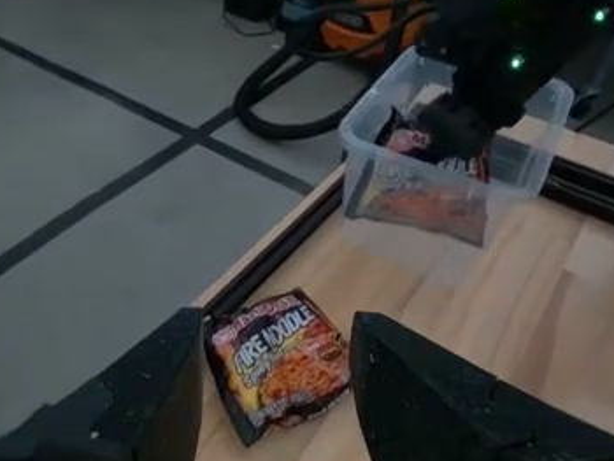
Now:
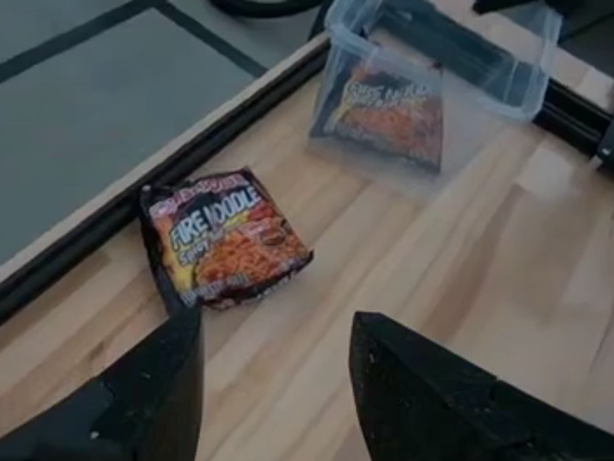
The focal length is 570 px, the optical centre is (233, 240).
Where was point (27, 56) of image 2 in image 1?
[87, 203]
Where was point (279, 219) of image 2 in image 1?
[334, 334]
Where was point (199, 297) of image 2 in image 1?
[266, 416]
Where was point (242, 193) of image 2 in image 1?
[296, 313]
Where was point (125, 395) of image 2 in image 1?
on the gripper
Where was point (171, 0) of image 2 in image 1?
[212, 135]
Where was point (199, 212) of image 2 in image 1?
[257, 336]
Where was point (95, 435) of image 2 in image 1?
on the gripper
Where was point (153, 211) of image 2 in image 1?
[215, 339]
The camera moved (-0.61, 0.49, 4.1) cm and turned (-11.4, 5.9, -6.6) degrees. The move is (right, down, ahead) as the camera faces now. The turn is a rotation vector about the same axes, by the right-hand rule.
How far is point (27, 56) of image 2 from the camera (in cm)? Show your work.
Same point in image 1: (87, 203)
Lens distortion: small
With the camera's turn undone = (87, 203) rotated by (11.4, -5.9, 6.6) degrees = (28, 61)
Shift in y = 61 - 56 = 5 px, too small to triangulate
Depth by eye ~ 179.7 cm
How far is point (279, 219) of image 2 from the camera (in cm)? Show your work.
Same point in image 1: (334, 334)
Lens distortion: small
With the camera's turn undone = (334, 334) rotated by (11.4, -5.9, 6.6) degrees = (269, 227)
Shift in x = 269 - 279 = -10 px
Pixels from centre = 269 - 233 = 36 px
Depth = (focal length * move right - pixels from centre * move ahead) / shift = (570 * (-0.61) - 36 * 4.1) / (-10) = (-347.7 - 147.6) / (-10) = -495.3 / (-10) = 49.5 cm
